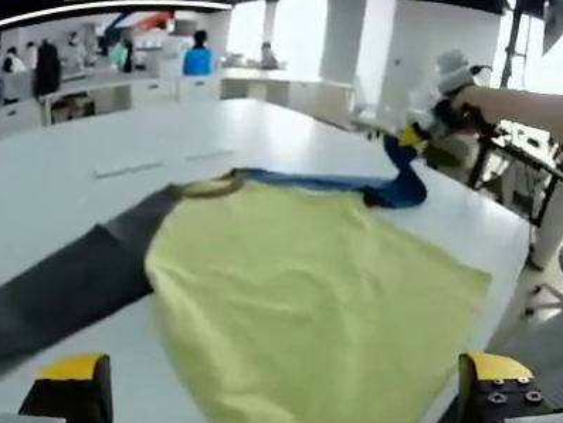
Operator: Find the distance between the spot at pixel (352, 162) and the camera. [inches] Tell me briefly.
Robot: The spot at pixel (352, 162) sits about 25.8 in away.
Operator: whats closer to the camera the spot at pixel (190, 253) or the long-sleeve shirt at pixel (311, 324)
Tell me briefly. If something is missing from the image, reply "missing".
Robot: The long-sleeve shirt at pixel (311, 324), by the look of it.
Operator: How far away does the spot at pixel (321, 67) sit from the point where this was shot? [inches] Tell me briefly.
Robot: Approximately 163.0 in.
